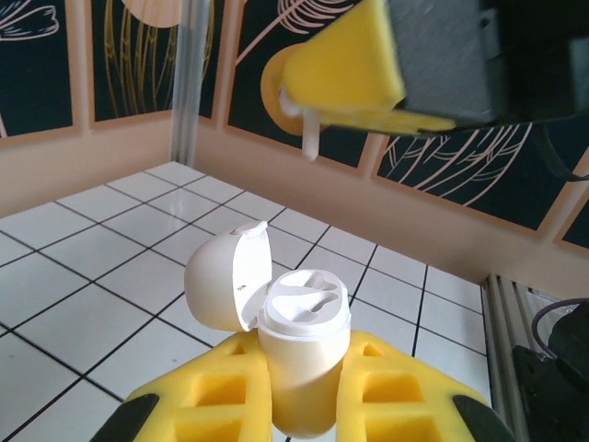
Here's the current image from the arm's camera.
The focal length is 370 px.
Operator: Could you estimate how far pixel x=45, y=393 is from the camera?
Options: 32.6 cm | 146.7 cm | 311.0 cm | 69.2 cm
Robot: 32.6 cm
Operator: Say how far pixel x=45, y=393 is from pixel x=115, y=286.
Options: 8.8 cm | 15.1 cm
Robot: 15.1 cm
Operator: What's the camera's distance to pixel x=94, y=168?
Options: 34.8 cm | 66.5 cm | 127.1 cm
Robot: 66.5 cm
Operator: From the camera, how far is pixel x=191, y=283?
Options: 7.9 cm | 12.4 cm | 19.4 cm | 5.1 cm
Robot: 7.9 cm
Operator: Which of pixel x=115, y=286 and pixel x=268, y=216 is at the front, depth-wise?
Options: pixel x=115, y=286 | pixel x=268, y=216
Robot: pixel x=115, y=286
Operator: Of the two, pixel x=308, y=218 and pixel x=317, y=373, which is closest to the camera?
Options: pixel x=317, y=373 | pixel x=308, y=218
Robot: pixel x=317, y=373
